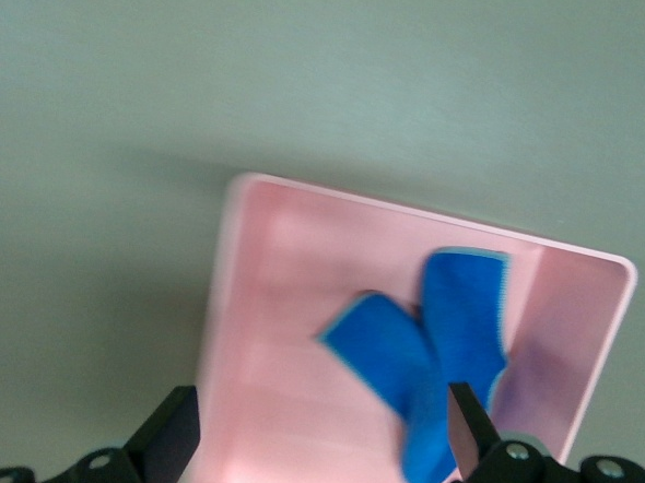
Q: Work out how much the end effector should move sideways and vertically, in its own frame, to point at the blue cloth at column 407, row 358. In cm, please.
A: right: 5.6; down: 5.9
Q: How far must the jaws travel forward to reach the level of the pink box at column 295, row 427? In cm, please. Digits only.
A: 19.9
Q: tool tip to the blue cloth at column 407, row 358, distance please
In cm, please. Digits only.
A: 18.7
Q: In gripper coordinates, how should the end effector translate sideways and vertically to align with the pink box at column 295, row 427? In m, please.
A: left: 0.038; down: 0.136
